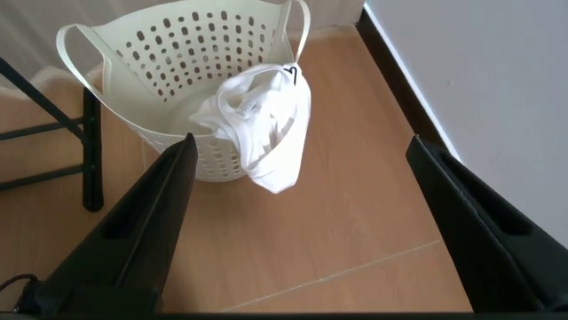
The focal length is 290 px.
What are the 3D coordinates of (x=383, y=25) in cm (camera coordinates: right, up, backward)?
(34.7, 46.3, -99.5)

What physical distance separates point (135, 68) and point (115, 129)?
277 mm

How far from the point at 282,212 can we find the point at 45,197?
25.84 inches

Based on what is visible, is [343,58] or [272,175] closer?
[272,175]

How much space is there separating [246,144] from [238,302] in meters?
0.42

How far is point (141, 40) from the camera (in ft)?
2.28

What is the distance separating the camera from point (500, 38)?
633mm

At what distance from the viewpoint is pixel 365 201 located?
2.728ft

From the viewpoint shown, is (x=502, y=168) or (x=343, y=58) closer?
(x=502, y=168)

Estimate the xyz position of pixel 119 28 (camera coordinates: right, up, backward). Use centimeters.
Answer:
(-36.0, 28.6, -62.9)

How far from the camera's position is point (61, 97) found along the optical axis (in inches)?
36.90

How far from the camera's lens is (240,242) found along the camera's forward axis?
76.2 cm

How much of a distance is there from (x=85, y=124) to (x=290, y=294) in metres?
0.78

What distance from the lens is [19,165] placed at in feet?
2.71

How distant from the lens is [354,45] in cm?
111.5

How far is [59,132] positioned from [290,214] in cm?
75.3

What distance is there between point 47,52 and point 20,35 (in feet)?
0.22

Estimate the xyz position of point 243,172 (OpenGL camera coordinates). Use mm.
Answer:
(-108, -36, -787)

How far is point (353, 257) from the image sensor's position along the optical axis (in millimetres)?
761

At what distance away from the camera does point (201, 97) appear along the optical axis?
90.5 cm

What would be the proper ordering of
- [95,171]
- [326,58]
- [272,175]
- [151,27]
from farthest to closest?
1. [326,58]
2. [95,171]
3. [151,27]
4. [272,175]

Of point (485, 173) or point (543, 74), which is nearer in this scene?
point (543, 74)

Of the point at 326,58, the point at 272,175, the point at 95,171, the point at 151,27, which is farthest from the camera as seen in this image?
the point at 326,58
